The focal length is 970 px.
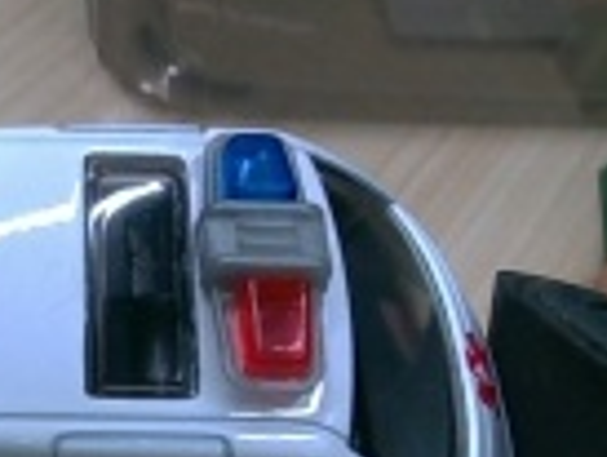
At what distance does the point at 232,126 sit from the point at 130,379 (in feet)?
0.501

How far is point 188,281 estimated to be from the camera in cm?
8.2

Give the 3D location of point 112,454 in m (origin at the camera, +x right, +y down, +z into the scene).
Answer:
(-0.015, 0.018, 0.073)

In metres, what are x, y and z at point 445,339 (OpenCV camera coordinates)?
(0.013, 0.010, 0.094)

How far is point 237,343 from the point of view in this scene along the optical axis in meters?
0.079

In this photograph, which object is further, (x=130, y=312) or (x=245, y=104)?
(x=245, y=104)

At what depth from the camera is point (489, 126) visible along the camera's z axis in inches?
9.53

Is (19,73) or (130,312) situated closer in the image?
(130,312)

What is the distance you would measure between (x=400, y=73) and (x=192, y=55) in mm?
46

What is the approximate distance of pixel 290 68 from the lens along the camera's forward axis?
0.213 m

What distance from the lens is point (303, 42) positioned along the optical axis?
207 mm

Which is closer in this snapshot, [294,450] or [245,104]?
[294,450]

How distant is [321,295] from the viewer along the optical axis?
0.083m

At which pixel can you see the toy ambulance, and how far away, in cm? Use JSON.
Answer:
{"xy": [183, 388], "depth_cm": 7.9}

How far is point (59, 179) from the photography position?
8.6 cm

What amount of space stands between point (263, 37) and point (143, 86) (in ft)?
0.098

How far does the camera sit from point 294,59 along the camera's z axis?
0.212 meters

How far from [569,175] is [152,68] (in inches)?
4.09
